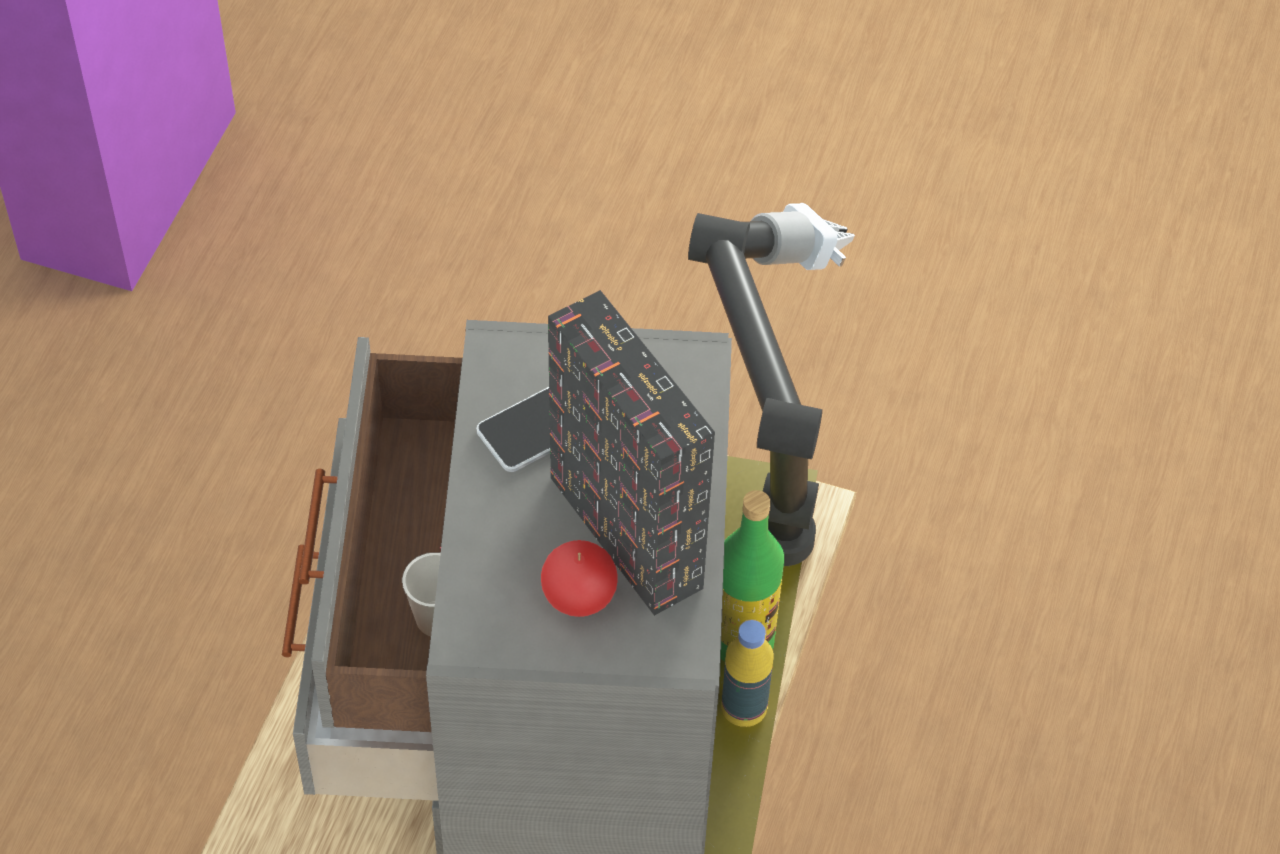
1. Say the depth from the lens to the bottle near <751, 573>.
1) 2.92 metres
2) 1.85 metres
1) 2.92 metres
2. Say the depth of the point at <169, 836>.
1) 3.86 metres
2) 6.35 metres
1) 3.86 metres
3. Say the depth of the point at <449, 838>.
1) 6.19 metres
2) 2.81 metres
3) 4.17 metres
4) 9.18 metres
2) 2.81 metres
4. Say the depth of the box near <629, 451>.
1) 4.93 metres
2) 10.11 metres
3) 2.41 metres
3) 2.41 metres
